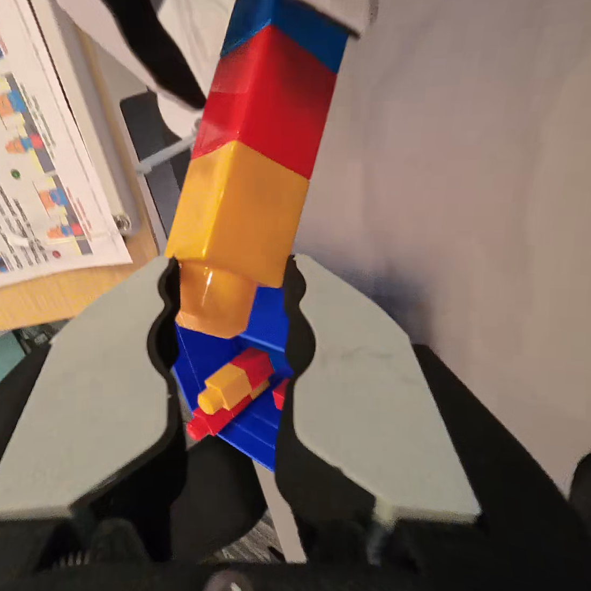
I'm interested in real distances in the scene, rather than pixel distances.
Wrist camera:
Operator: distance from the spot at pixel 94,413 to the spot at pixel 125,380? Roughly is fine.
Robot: 1 cm.
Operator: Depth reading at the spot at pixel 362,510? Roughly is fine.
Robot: 7 cm.
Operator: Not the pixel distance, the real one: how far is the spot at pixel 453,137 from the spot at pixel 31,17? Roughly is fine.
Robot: 27 cm.
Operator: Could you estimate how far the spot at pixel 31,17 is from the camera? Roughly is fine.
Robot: 23 cm.
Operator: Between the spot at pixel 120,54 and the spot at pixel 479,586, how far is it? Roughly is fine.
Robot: 16 cm.
